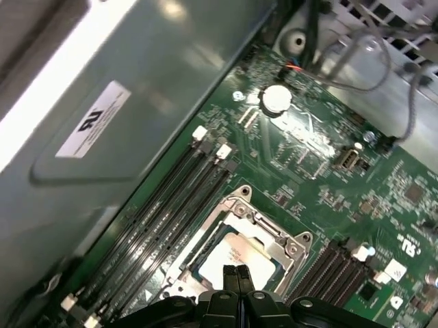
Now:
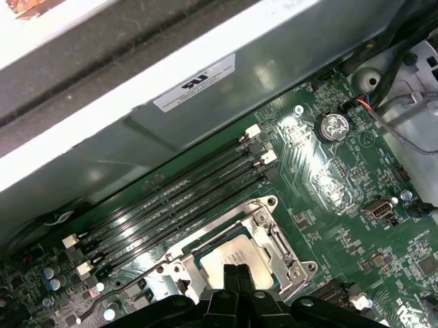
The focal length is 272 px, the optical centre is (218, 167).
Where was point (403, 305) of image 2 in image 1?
[405, 239]
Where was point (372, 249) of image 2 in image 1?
[357, 199]
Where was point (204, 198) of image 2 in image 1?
[181, 212]
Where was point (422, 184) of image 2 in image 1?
[381, 119]
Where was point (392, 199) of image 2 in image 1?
[355, 145]
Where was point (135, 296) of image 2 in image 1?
out of view
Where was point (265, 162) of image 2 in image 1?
[223, 157]
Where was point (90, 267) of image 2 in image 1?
[97, 319]
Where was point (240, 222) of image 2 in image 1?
[222, 222]
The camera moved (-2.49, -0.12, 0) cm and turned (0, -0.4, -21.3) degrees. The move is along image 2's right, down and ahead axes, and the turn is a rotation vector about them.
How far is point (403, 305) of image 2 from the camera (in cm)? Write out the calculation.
Match in image 1: (405, 239)
Lens distortion: small
With the camera's turn undone = (405, 239) rotated by (0, 0.4, 21.3) degrees = (369, 303)
Shift in x = 369 − 403 = -34 px
Pixels from centre = 369 − 218 = 151 px
Depth = (focal length × move right − pixels from centre × move ahead) / shift = (272 × (-2.49) − 151 × 0) / (-34) = (-677.28 − 0) / (-34) = -677.28 / (-34) = 19.9 cm
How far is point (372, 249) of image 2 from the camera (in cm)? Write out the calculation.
Match in image 1: (357, 199)
Lens distortion: small
With the camera's turn undone = (357, 199) rotated by (0, 0.4, 21.3) degrees = (338, 248)
Shift in x = 338 − 372 = -34 px
Pixels from centre = 338 − 218 = 120 px
Depth = (focal length × move right − pixels from centre × move ahead) / shift = (272 × (-2.49) − 120 × 0) / (-34) = (-677.28 − 0) / (-34) = -677.28 / (-34) = 19.9 cm
